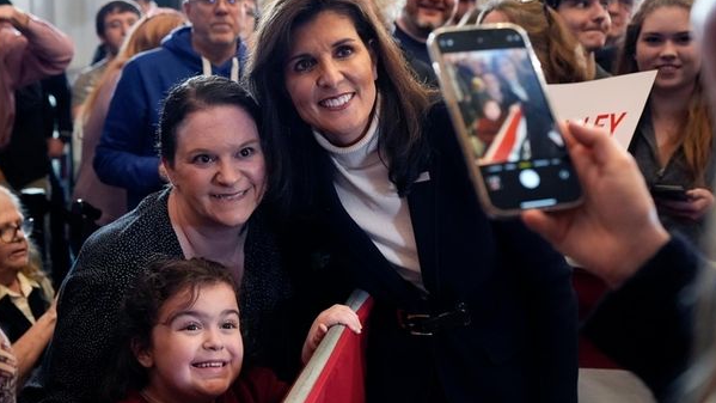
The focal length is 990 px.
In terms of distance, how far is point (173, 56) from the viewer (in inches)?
154

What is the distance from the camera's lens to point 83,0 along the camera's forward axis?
8.94 metres

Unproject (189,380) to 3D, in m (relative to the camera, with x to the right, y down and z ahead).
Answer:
(-0.37, 0.39, 2.14)

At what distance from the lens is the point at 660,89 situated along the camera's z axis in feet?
10.6

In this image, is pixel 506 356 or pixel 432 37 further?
pixel 506 356

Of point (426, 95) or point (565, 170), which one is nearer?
point (565, 170)

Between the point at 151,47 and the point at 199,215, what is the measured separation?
7.96ft

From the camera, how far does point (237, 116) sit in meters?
2.37

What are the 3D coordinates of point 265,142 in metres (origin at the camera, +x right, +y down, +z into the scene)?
(-0.22, -0.14, 2.39)

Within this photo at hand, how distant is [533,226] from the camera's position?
4.39 feet

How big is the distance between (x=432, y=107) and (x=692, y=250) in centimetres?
122

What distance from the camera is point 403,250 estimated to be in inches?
90.5

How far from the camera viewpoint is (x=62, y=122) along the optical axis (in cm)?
595

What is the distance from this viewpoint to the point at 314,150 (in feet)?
7.78

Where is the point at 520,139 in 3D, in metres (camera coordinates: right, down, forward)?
(0.23, -0.09, 1.39)

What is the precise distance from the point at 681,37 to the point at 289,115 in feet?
5.30

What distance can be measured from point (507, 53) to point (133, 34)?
3.46 m

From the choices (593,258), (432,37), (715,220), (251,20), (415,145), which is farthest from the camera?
(251,20)

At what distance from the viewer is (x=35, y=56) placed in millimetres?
4650

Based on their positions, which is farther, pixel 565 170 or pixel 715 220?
pixel 565 170

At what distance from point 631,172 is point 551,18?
2223 millimetres

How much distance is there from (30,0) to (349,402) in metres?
6.70

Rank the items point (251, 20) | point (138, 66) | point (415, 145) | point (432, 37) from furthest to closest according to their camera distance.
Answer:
1. point (251, 20)
2. point (138, 66)
3. point (415, 145)
4. point (432, 37)
